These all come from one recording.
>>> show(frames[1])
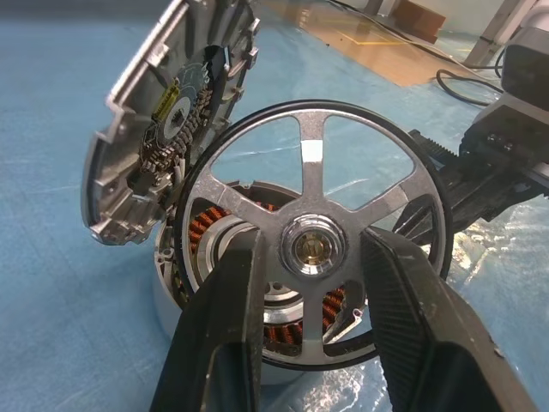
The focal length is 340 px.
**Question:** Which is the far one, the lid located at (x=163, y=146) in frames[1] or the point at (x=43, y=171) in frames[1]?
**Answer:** the point at (x=43, y=171) in frames[1]

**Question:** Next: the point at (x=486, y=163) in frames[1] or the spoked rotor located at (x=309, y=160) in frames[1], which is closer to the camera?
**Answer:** the spoked rotor located at (x=309, y=160) in frames[1]

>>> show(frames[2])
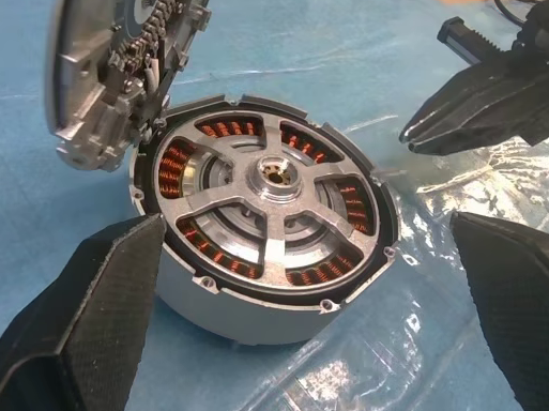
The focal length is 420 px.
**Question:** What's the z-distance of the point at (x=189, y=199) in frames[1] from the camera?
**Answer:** roughly 9.6 cm

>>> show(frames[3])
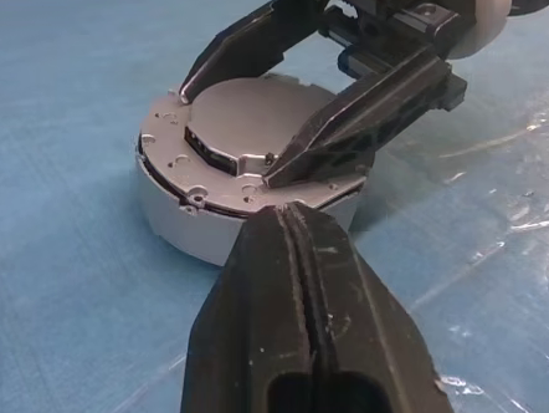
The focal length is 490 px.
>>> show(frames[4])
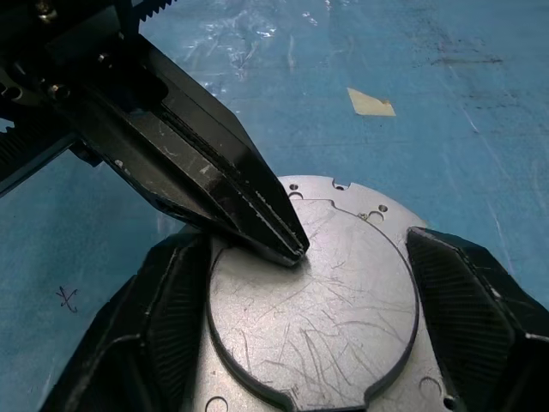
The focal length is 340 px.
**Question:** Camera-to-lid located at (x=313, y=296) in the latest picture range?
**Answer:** roughly 8.3 cm

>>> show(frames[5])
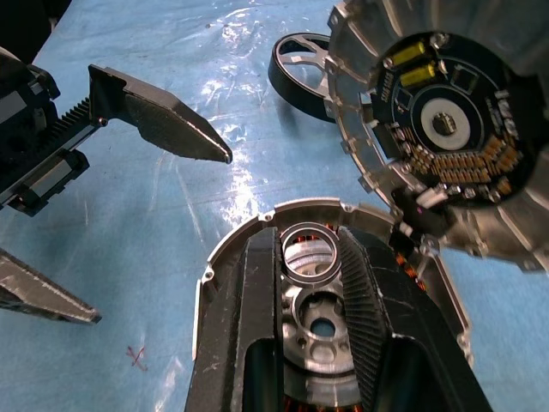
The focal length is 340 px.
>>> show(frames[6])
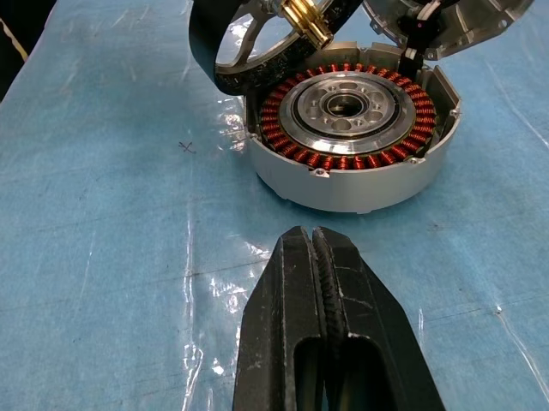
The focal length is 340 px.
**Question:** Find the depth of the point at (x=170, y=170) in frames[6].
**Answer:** roughly 17.8 cm

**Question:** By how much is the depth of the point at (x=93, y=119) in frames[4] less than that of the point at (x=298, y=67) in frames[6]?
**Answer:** 9.0 cm

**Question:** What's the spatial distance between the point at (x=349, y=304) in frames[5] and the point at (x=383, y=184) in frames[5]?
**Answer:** roughly 6.3 cm

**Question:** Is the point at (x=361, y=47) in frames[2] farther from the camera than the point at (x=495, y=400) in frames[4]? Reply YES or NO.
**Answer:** YES

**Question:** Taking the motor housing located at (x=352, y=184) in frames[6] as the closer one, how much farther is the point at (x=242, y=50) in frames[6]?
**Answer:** roughly 2.0 cm

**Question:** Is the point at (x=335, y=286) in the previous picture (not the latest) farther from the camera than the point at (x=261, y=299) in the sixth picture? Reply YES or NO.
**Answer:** YES

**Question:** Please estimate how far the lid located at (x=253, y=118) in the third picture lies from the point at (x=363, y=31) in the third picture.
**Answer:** roughly 6.1 cm

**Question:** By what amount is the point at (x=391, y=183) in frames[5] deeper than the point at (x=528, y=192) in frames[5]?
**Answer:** roughly 4.0 cm

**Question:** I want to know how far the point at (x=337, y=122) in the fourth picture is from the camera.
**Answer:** roughly 19.9 cm

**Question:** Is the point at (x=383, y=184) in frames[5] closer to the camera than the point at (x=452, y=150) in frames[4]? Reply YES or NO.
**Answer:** YES

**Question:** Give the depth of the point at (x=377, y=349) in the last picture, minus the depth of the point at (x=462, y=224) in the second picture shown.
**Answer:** -3.9 cm

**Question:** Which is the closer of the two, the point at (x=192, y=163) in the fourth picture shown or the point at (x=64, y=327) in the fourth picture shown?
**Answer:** the point at (x=192, y=163) in the fourth picture shown

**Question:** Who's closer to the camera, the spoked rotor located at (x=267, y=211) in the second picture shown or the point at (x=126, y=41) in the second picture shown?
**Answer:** the point at (x=126, y=41) in the second picture shown

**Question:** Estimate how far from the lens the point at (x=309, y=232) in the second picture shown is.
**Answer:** roughly 13.9 cm

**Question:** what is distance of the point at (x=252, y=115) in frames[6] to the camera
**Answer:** roughly 15.8 cm

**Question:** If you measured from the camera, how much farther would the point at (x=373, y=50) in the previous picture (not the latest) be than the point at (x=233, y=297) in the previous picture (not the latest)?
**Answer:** roughly 3.4 cm

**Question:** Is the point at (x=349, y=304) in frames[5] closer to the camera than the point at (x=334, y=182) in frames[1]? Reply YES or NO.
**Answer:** YES

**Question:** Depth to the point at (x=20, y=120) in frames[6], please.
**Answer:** roughly 21.7 cm

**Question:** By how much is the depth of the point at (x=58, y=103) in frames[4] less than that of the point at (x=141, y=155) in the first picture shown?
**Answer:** 2.2 cm

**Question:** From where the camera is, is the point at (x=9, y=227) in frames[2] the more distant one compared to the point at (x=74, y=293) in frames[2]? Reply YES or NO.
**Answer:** YES

